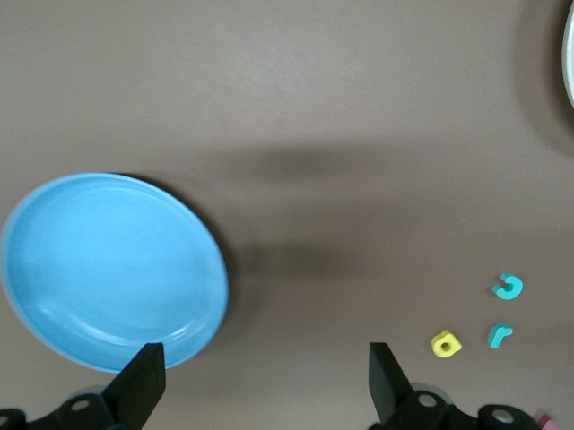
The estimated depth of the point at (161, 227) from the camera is 312 mm.
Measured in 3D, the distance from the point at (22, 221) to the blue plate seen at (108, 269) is 79 mm.
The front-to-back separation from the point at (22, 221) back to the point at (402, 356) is 66 mm.
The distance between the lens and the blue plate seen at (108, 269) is 327 mm.
